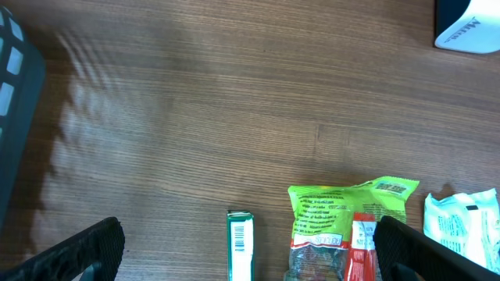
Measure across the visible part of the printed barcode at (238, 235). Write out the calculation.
Real span ≈ 2.3 cm
Opposite edges: (238, 225), (238, 250)
Span in the image = 250 - 225 = 25 px
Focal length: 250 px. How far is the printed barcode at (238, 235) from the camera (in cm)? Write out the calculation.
Depth = focal length · real span / span in the image = 250 · 2.3 / 25 = 23.0 cm
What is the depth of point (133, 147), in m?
0.265
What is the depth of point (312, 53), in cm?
29.8
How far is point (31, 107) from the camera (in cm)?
25.3
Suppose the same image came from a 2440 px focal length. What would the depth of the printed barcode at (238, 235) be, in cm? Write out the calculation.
Depth = focal length · real span / span in the image = 2440 · 2.3 / 25 = 224.5 cm
